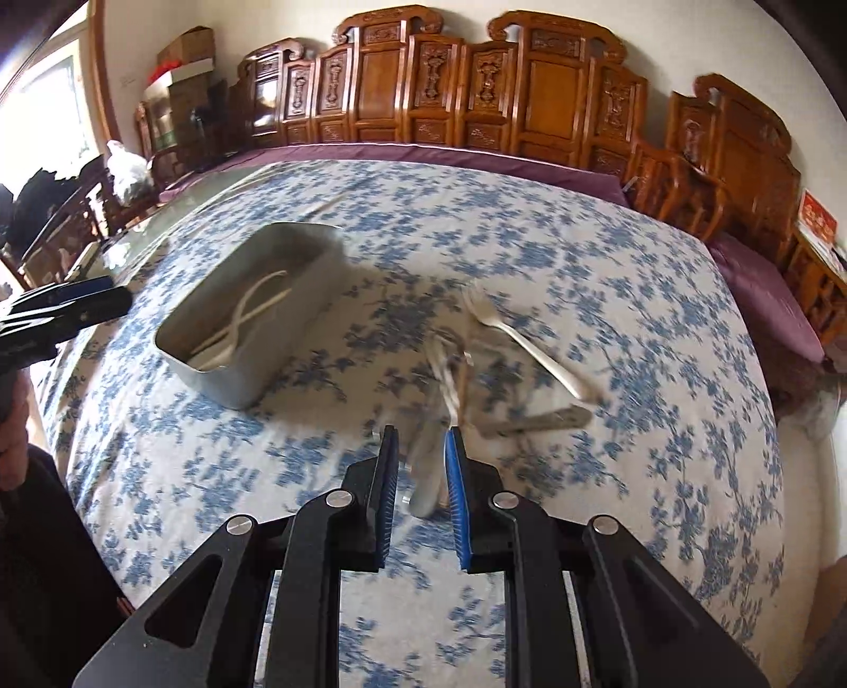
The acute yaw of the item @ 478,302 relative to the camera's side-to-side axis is 56 degrees.
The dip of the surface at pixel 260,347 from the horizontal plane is 89 degrees.
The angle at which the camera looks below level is 49 degrees.
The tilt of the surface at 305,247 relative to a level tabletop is 81 degrees.
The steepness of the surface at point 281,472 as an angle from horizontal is 0 degrees.
